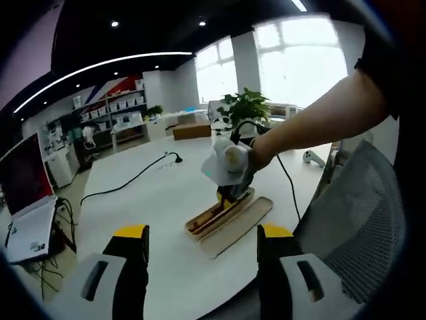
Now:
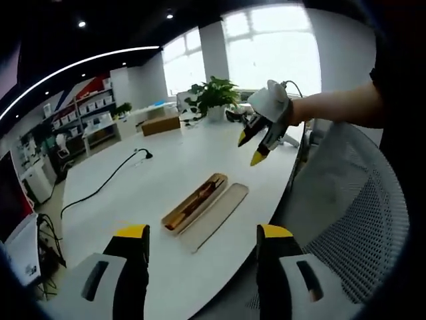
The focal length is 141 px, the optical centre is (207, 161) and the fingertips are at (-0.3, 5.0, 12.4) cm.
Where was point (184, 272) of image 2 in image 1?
[200, 276]
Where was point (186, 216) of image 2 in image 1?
[210, 223]
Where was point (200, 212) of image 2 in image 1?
[224, 221]
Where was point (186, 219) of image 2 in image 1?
[209, 226]
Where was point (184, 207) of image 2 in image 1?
[209, 213]
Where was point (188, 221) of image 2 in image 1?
[211, 228]
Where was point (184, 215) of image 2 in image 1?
[208, 222]
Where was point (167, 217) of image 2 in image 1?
[191, 221]
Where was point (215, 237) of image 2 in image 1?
[236, 246]
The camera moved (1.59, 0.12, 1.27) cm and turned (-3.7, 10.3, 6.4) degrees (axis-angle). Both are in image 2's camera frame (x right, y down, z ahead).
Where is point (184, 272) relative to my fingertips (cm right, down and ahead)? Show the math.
Match in image 1: (200, 276)
Lens distortion: too large to triangulate
Depth by eye ≈ 21.4 cm
Right of the camera ≈ -4.5 cm
Down from the camera ≈ 21.9 cm
Offset = (right, down, depth) - fingertips = (-4.5, 21.9, 21.4) - (-0.3, 5.0, 12.4) = (-4.2, 16.9, 9.0) cm
Would the fingertips close on that exact spot? no
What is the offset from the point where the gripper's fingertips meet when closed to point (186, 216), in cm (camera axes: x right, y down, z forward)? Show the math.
Match in image 1: (210, 223)
Lens distortion: small
Corrected for the turn = (210, 223) rotated by (3.7, -10.3, -6.4) degrees = (191, 214)
Shift in x = 191 - 186 = 5 px, too small to triangulate
Depth by eye ≈ 33.2 cm
Right of the camera ≈ -5.2 cm
Down from the camera ≈ 13.6 cm
Offset = (right, down, depth) - fingertips = (-5.2, 13.6, 33.2) - (-0.3, 5.0, 12.4) = (-4.9, 8.6, 20.8) cm
Would the fingertips close on that exact spot? no
